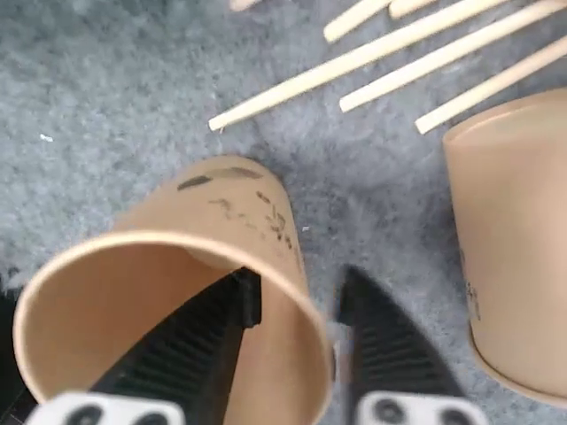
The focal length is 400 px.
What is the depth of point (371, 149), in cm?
16.1
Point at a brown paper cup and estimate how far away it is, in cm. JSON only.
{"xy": [520, 305], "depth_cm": 12.4}
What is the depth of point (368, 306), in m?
0.113
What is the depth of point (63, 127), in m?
0.159
